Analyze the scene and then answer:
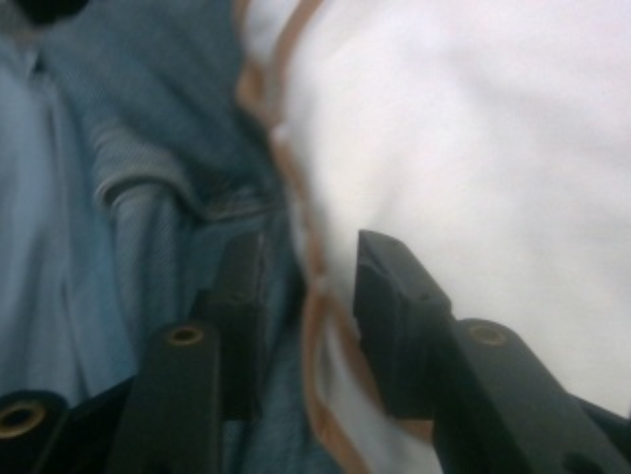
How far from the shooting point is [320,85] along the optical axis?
0.141 metres

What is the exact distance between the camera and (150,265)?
0.524 ft

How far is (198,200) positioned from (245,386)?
0.126 meters

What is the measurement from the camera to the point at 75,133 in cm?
16.1

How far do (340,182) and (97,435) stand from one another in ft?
0.331

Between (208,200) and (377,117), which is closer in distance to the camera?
(377,117)

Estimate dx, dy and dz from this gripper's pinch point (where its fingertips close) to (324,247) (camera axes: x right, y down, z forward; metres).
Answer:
(0.004, -0.004, 0.003)

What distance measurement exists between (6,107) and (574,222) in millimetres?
207

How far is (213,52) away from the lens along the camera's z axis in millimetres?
223

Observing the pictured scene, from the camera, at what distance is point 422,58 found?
145 mm

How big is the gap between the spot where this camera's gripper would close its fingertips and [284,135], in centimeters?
4.7

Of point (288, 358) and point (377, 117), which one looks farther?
point (288, 358)

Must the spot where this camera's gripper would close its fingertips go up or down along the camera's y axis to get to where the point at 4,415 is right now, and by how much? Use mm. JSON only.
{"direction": "down", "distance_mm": 18}

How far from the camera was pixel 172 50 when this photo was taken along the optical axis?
8.54 inches

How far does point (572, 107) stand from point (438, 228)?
53mm

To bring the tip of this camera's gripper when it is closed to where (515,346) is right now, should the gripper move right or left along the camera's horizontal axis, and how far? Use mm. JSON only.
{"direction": "right", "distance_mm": 32}

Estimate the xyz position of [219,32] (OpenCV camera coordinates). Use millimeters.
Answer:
(-52, -110, 226)

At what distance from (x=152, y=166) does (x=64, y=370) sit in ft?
0.260

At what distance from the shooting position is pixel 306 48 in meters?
0.145

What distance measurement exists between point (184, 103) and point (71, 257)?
0.101 metres

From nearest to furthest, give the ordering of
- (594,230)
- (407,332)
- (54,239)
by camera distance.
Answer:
(407,332)
(594,230)
(54,239)

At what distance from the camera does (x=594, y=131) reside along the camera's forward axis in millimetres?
132

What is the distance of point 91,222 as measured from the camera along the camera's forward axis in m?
0.153

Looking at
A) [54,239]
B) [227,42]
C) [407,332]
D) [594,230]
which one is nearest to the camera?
[407,332]

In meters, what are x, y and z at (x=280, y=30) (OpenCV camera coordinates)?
(-0.013, -0.074, 0.153)

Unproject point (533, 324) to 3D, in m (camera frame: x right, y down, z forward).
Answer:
(0.059, 0.024, 0.123)

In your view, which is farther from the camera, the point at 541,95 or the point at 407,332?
the point at 541,95
